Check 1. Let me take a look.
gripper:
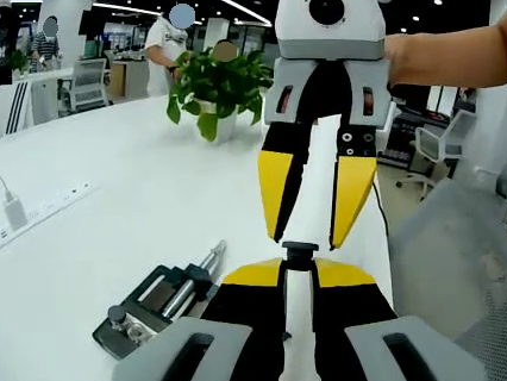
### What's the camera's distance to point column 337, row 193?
approx. 120 mm

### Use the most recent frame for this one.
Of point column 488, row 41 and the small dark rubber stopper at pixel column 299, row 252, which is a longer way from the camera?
point column 488, row 41

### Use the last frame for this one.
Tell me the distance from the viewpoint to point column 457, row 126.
approx. 1643 mm

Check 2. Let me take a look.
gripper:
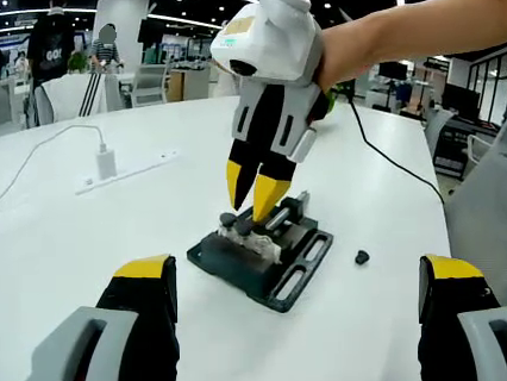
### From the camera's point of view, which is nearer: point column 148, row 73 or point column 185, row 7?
point column 148, row 73

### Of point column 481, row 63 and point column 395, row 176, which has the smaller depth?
point column 395, row 176

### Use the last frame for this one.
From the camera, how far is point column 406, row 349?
approx. 176 mm

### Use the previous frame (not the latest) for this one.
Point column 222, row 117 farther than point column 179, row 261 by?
approx. 376 mm

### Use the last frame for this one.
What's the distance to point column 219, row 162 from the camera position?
approx. 569 mm

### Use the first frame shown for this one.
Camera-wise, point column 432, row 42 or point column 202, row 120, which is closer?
point column 432, row 42

